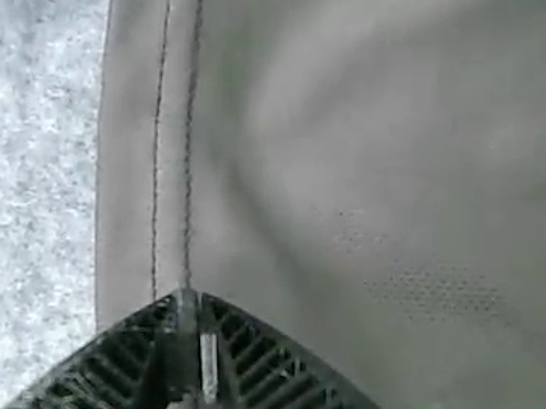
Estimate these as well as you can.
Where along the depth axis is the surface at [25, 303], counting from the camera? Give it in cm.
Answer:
~14.6 centimetres
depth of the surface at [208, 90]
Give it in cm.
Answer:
~14.1 centimetres
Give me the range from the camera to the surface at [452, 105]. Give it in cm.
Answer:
~14.8 centimetres
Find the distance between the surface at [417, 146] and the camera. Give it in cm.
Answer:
~14.8 centimetres
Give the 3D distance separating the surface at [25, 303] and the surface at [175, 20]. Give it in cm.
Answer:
~6.9 centimetres
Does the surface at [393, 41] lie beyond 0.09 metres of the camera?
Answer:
Yes
